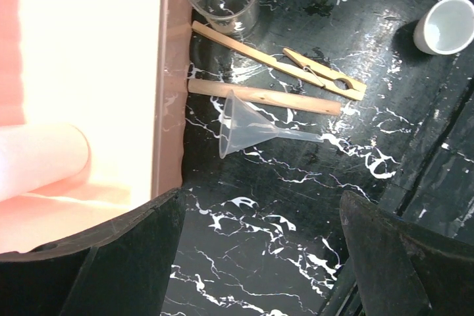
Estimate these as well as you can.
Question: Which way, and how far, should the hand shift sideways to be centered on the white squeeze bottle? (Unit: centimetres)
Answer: 19.5 left

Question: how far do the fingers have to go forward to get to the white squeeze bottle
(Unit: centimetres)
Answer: 6.9

